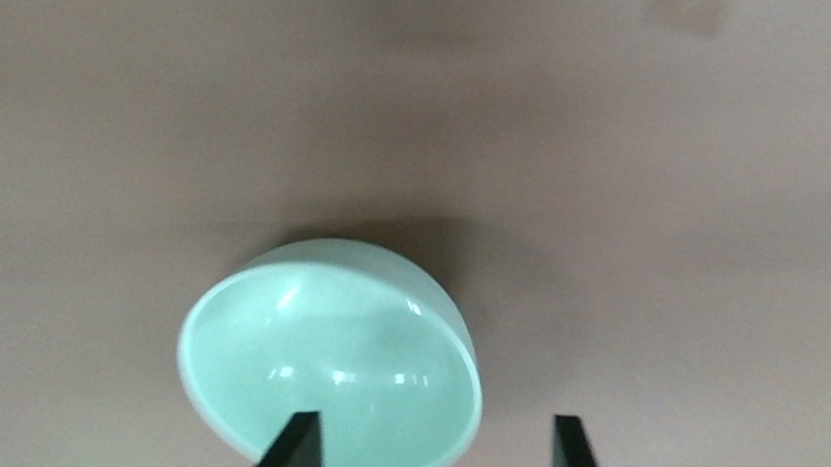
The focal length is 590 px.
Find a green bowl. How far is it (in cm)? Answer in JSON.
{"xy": [330, 325], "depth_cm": 28.3}
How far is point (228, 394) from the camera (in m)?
0.258
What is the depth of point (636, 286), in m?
0.275
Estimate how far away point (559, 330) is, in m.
0.292
